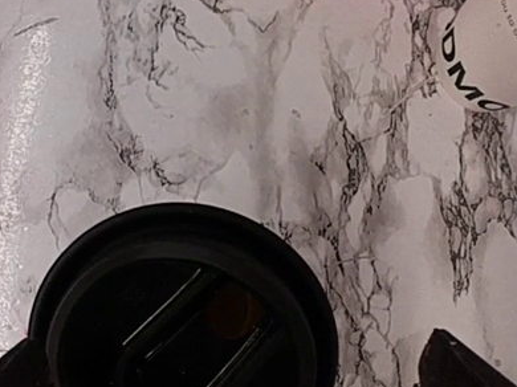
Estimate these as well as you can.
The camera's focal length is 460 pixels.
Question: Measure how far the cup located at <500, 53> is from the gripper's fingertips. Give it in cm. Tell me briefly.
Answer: Around 18.5 centimetres to the cup located at <500, 53>.

